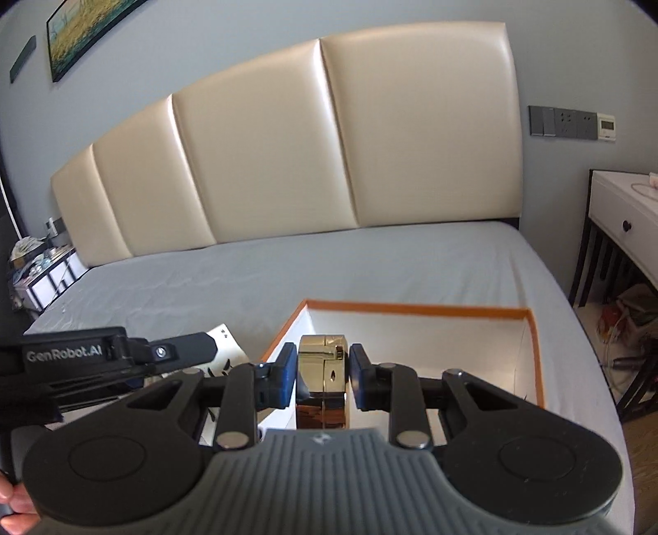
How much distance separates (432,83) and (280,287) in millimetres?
602

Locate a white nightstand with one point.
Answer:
(620, 214)

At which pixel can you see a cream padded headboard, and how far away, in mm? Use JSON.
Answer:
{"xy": [329, 143], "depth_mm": 736}

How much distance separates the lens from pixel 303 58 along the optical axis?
62.1 centimetres

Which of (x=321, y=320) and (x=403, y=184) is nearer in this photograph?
(x=321, y=320)

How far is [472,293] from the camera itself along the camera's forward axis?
523 mm

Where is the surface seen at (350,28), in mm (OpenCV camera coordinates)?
(67, -637, 599)

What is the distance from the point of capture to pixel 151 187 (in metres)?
0.92

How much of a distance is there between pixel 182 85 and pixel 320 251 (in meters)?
0.69

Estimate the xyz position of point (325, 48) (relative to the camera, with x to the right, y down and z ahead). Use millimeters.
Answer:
(5, -556, 602)

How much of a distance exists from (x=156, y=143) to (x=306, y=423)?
101.1 centimetres

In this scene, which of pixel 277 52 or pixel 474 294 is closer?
pixel 474 294

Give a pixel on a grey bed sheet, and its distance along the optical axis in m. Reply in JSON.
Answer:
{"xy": [287, 267], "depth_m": 0.761}

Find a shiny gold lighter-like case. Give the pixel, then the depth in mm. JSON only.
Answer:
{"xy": [323, 378], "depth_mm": 120}

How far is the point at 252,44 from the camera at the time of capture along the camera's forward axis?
26.02 inches

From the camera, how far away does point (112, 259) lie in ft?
3.83

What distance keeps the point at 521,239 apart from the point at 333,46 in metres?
0.65

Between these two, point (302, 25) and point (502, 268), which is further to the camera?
point (302, 25)

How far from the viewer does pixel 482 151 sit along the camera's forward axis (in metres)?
0.65

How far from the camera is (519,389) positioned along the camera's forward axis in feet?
0.97

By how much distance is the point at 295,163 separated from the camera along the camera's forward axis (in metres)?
0.78
